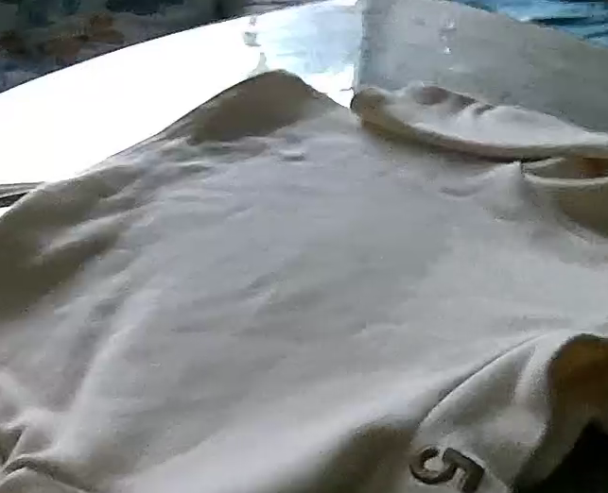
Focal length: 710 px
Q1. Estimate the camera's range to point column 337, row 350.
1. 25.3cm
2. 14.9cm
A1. 1

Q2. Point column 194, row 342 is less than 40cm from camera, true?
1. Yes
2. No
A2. 1

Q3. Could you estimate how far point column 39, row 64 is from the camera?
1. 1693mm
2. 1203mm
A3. 1

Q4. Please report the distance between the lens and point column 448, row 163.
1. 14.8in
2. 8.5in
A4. 1

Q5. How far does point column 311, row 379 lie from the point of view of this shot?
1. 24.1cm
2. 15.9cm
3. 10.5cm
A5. 1

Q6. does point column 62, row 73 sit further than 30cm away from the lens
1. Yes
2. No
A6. 1

